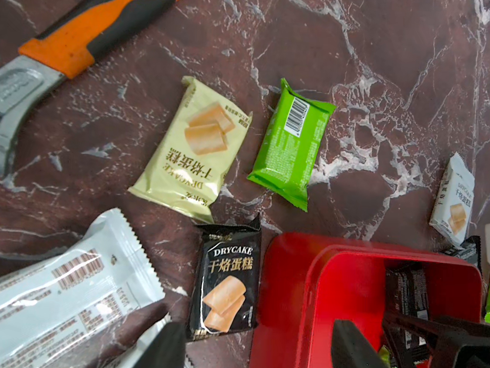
Is the right half of the image free of the part of the red storage box seen at 326,261?

No

Which side border of the image, right or left, has more space between it and the red storage box seen at 326,261?

Left

